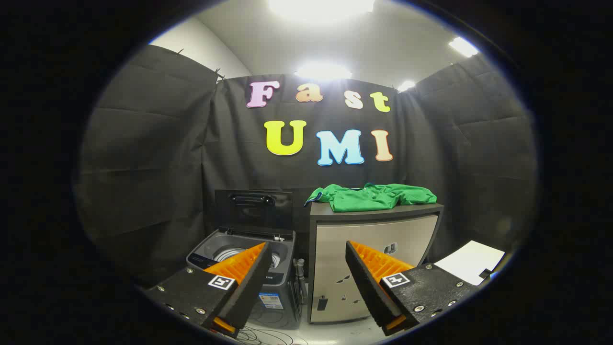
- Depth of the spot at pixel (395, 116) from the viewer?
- Estimated at 123.3 centimeters.
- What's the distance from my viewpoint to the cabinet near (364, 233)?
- Somewhere near 36.1 centimeters.
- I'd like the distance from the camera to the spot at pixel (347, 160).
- Estimated at 119.3 centimeters.
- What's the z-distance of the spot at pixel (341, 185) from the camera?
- That's 119.2 centimeters.
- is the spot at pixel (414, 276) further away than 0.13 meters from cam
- nope
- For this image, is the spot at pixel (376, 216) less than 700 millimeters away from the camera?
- yep
